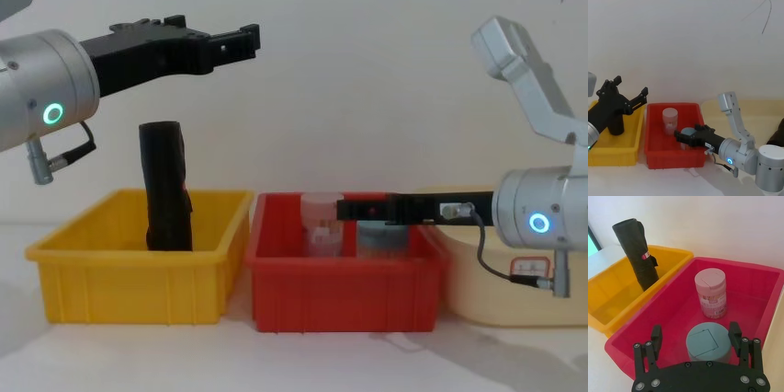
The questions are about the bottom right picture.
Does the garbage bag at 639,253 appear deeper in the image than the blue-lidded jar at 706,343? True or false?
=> true
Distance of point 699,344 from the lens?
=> about 16.8 cm
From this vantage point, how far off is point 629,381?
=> about 24.5 cm
